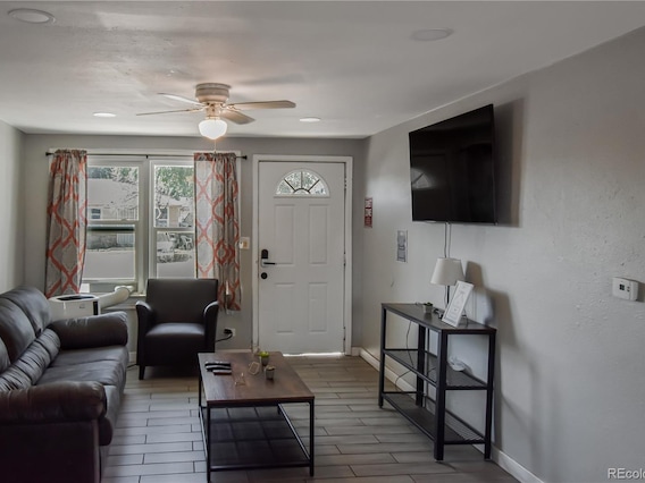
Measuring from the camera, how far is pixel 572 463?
3010mm

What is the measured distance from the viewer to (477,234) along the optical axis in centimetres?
405

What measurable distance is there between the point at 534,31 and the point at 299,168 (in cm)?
402

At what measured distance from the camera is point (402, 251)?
17.6 ft

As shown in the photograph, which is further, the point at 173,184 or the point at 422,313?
the point at 173,184

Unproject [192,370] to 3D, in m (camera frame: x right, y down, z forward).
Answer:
(-1.27, 1.26, 5.83)

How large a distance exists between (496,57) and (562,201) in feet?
2.71

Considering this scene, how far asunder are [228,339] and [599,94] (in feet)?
15.1

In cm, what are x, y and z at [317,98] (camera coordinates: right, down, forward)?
(-4, -101, 418)

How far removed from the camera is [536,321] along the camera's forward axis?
3.34 m

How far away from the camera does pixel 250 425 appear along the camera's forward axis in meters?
4.29

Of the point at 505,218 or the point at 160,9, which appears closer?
the point at 160,9

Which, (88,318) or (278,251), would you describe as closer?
(88,318)

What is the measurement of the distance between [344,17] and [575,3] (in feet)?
2.92

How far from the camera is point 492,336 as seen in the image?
3.73 m

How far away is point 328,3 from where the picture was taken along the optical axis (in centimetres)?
228

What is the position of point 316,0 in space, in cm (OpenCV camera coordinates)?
(-2, -91, 224)

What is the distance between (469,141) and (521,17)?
54.3 inches

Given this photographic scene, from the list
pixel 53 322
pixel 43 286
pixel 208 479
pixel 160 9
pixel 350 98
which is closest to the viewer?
pixel 160 9

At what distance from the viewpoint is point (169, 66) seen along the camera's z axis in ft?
10.7

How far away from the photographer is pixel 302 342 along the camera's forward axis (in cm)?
657

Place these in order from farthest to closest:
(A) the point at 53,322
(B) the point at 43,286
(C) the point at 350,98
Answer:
(B) the point at 43,286
(A) the point at 53,322
(C) the point at 350,98

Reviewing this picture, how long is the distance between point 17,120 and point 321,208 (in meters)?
3.06
